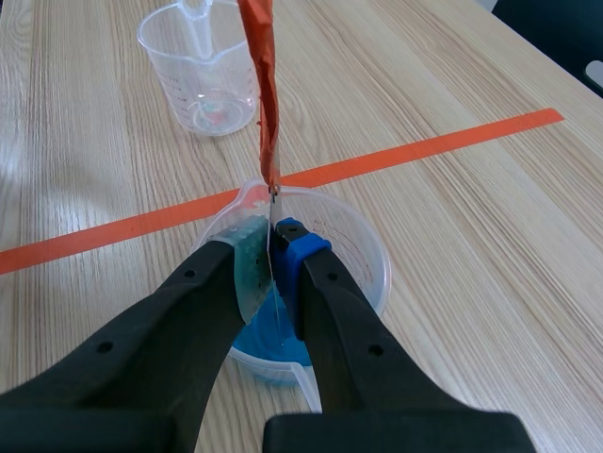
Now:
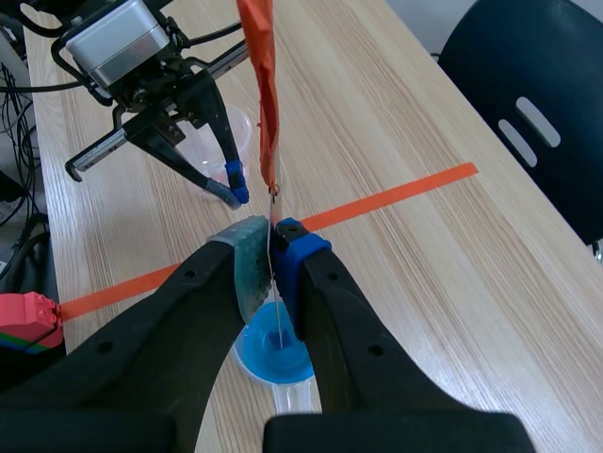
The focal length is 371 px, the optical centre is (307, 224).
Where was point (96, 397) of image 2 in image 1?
on the gripper
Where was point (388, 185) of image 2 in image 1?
[444, 130]
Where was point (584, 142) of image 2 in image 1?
out of view
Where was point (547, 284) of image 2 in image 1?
out of view
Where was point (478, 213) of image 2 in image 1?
[573, 165]
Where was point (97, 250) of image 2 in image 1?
[37, 195]
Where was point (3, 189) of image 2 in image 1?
out of view
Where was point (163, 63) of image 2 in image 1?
out of view
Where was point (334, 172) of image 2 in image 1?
[369, 113]
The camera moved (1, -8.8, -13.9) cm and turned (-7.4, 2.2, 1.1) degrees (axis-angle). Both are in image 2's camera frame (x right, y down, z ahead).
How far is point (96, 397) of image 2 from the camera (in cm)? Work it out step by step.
Same point in image 1: it moves with the camera, so can't triangulate
Estimated depth ~ 5.5 cm
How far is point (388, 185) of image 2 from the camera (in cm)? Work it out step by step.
Same point in image 1: (444, 130)
Lens distortion: small
With the camera's turn undone = (444, 130) rotated by (7.4, -2.2, -1.1) degrees = (431, 76)
Shift in y = 76 - 185 = -109 px
Pixels from centre = 76 - 224 = -148 px
Depth = (focal length * move down - pixels from centre * move ahead) / shift = (371 * (-8.8) - (-148) * (-13.9)) / (-109) = (-3264.8 - 2057.2) / (-109) = -5322 / (-109) = 48.8 cm
